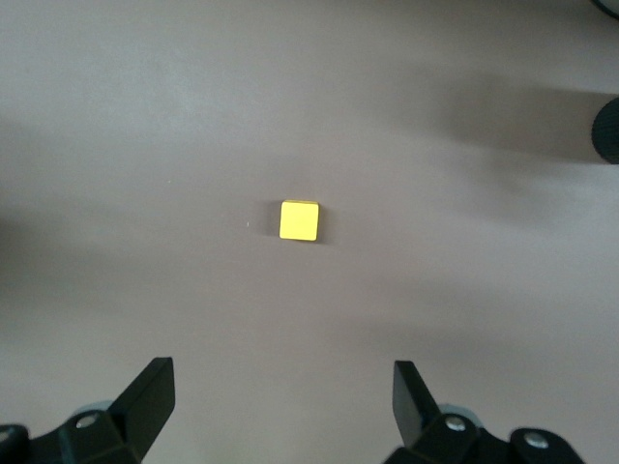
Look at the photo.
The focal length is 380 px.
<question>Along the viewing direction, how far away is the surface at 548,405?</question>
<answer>About 59.1 cm from the camera.</answer>
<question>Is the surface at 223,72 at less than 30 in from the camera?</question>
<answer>Yes.</answer>
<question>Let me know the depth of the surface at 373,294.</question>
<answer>Looks like 56.9 cm.</answer>
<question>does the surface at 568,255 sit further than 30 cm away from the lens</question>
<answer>Yes.</answer>
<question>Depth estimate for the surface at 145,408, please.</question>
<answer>12.4 cm, roughly.</answer>
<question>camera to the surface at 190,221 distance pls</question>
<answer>The depth is 55.7 cm.</answer>
